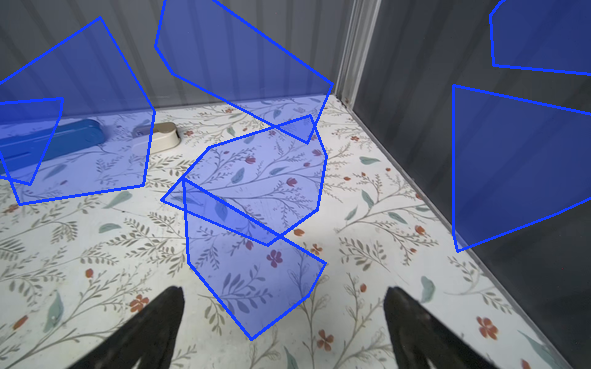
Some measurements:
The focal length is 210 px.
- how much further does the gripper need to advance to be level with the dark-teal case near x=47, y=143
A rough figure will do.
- Approx. 222 mm.
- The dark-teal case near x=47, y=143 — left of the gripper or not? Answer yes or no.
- yes
